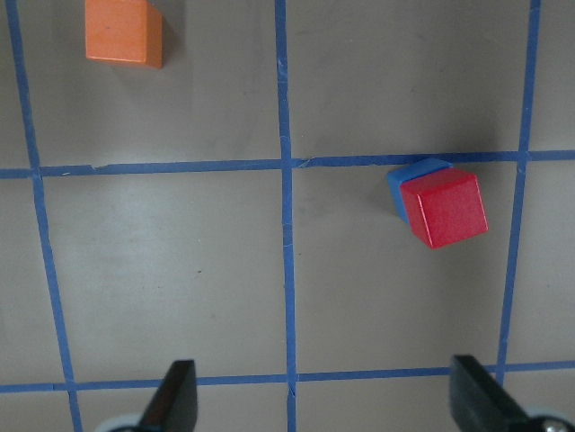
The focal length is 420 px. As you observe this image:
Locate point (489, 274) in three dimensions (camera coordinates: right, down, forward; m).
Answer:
(0.213, 0.060, 0.443)

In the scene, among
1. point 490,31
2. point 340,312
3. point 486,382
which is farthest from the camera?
point 340,312

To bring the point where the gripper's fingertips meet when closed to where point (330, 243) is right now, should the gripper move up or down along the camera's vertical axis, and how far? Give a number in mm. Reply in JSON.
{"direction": "up", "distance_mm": 31}

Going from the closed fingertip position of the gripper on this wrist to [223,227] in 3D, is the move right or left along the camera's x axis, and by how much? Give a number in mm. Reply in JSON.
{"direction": "left", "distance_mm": 78}

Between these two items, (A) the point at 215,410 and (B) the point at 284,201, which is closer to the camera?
(B) the point at 284,201

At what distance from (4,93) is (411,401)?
53.0 cm

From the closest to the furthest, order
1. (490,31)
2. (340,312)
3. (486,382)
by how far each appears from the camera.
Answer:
(486,382)
(490,31)
(340,312)

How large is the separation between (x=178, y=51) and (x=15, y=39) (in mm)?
147

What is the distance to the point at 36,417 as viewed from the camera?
46.3cm

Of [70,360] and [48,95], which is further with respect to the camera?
[70,360]

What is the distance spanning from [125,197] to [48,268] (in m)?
0.11

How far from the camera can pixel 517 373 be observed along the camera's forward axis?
473mm

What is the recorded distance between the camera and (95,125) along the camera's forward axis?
39.5cm

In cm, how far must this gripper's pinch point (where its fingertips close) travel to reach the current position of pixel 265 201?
26.9

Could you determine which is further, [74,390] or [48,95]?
[74,390]

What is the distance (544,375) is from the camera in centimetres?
47.4

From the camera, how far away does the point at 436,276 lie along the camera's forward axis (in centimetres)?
44.2

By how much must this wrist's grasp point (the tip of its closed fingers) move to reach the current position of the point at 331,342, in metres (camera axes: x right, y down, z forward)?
(0.034, 0.079, 0.296)

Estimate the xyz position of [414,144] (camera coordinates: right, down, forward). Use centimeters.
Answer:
(12.3, -7.1, 40.8)

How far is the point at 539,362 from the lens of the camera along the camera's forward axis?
0.47 metres

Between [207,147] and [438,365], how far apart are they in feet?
1.14

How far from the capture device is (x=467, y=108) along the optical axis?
1.314ft

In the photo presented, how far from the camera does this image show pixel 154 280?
43.3 centimetres

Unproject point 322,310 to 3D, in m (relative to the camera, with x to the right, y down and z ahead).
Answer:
(0.036, 0.100, 0.447)

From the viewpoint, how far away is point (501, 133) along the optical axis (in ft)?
1.34

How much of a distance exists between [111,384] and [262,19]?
1.342ft

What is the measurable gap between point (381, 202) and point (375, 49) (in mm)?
145
